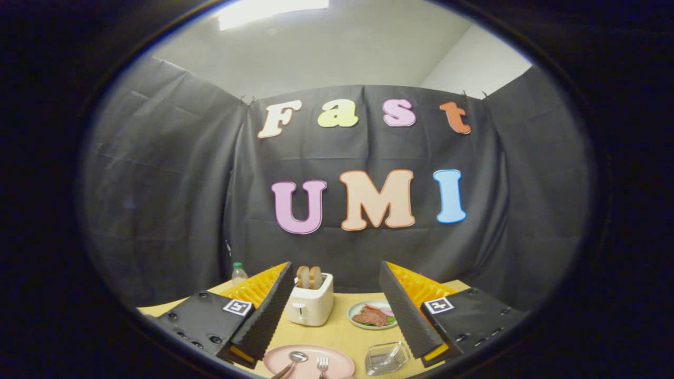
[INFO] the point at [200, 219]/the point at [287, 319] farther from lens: The point at [200, 219].
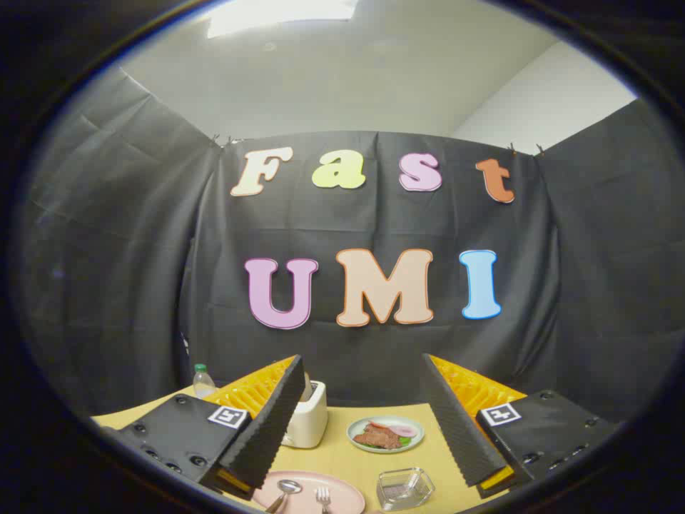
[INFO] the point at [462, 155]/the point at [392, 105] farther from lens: The point at [392, 105].
